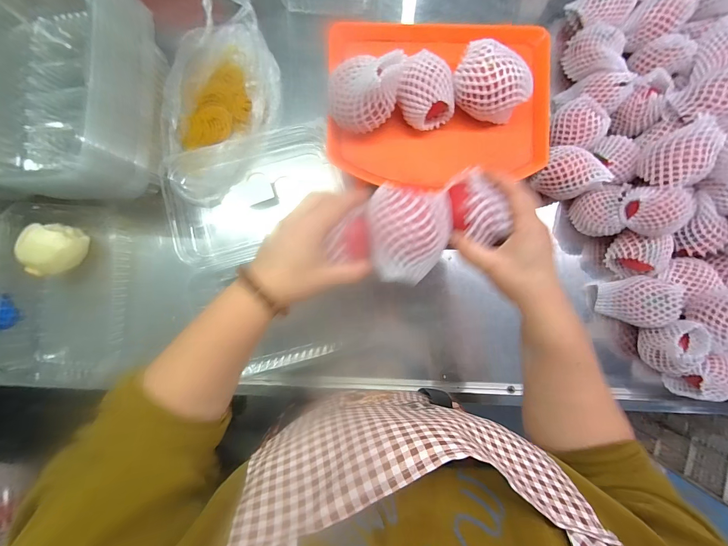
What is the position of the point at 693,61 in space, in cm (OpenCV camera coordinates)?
(47.3, -30.4, 45.6)

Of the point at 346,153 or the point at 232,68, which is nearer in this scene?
the point at 346,153

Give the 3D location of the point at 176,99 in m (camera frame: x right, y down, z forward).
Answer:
(-0.293, -0.272, 0.496)

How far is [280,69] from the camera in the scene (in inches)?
21.03

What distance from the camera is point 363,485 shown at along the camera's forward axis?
0.623 ft

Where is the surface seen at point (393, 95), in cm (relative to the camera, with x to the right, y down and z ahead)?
(3.5, -21.0, 37.5)

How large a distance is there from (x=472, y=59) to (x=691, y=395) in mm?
582

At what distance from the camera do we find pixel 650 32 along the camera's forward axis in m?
0.483

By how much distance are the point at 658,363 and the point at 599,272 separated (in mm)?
159

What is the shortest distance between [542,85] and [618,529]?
1.522ft

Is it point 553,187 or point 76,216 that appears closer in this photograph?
point 553,187

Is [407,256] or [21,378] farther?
[21,378]

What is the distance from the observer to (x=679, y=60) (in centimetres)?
46.4

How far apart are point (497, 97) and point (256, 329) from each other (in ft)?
1.215

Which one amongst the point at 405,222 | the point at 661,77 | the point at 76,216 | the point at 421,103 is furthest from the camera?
the point at 76,216

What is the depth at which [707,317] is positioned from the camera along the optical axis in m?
0.439

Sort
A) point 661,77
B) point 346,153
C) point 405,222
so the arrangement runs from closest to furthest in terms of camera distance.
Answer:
point 405,222 → point 346,153 → point 661,77

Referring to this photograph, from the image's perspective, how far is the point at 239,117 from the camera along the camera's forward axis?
524 millimetres

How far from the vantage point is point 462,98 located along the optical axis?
388 mm

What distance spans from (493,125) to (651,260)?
0.318 m

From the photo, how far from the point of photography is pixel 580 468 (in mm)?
316

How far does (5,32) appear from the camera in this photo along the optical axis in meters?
0.436

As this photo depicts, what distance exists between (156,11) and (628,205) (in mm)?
810
